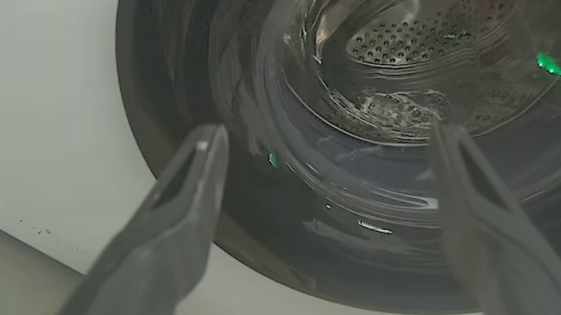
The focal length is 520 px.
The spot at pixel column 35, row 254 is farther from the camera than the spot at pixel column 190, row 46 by 254 mm.
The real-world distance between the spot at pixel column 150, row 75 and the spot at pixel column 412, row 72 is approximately 223 mm.
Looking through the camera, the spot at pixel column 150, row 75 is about 400 mm away.
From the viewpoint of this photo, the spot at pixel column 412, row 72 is 451 mm away.
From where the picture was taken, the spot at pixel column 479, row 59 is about 430 mm away.
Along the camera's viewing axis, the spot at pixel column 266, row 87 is 428 mm out.
